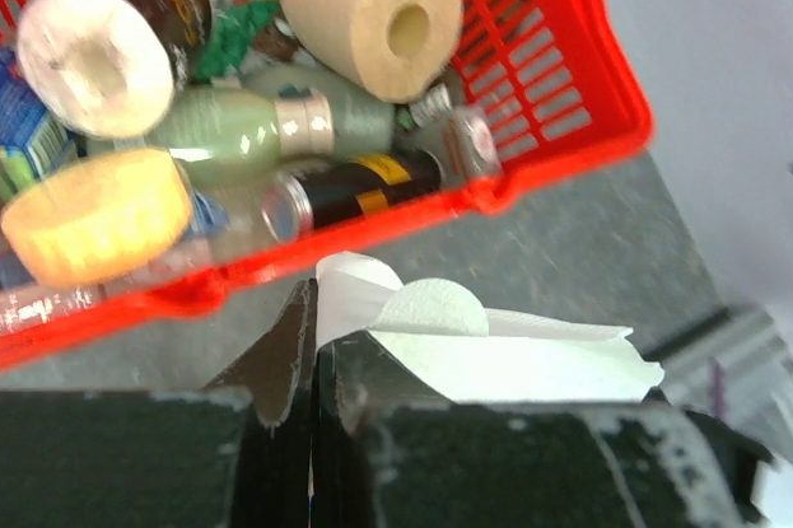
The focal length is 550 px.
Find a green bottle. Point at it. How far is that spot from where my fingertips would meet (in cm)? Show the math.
Where the fingertips would meet: at (319, 293), depth ≈ 14.9 cm
Green bottle: at (228, 132), depth ≈ 40.7 cm
Forward = object depth - fingertip depth = 40.7 - 14.9 = 25.8 cm
Right of the fingertips ≈ -7.0 cm
Down from the fingertips ≈ -8.6 cm
Total distance = √(forward² + right² + down²) = √(25.8² + (-7.0)² + (-8.6)²) = 28.1 cm
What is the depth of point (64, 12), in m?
0.31
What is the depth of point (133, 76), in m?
0.33
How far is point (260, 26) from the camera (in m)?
0.48
